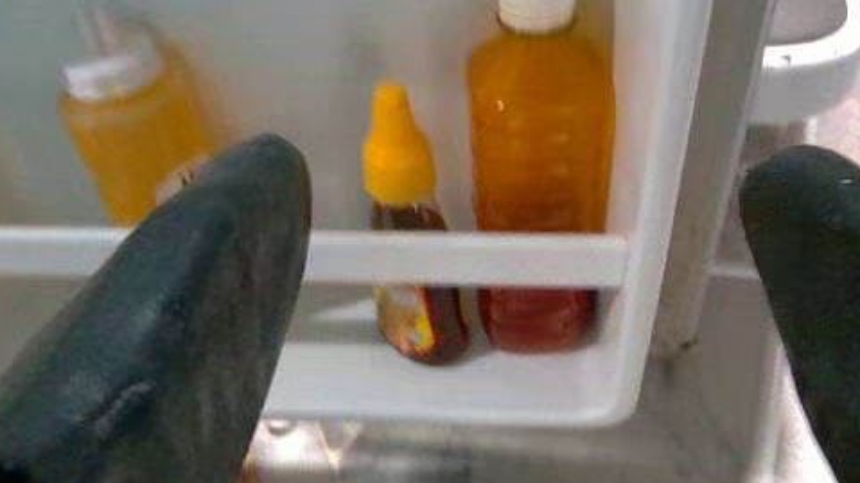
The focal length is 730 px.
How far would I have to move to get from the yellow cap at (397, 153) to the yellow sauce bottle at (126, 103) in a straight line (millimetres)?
115 millimetres.
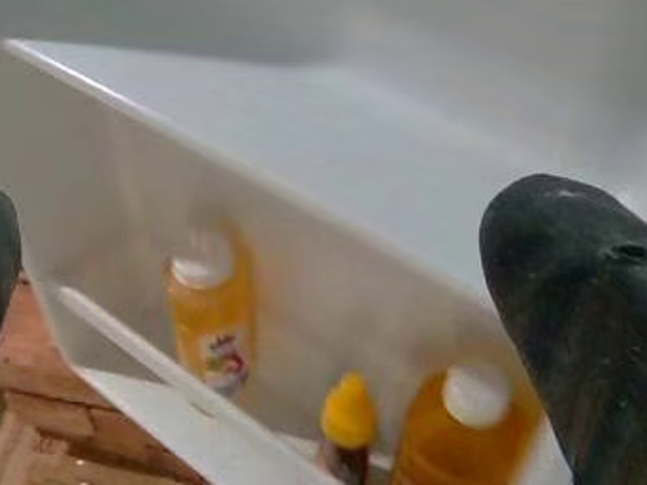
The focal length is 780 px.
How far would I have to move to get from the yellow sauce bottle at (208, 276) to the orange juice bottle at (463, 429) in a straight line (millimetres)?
174 millimetres.
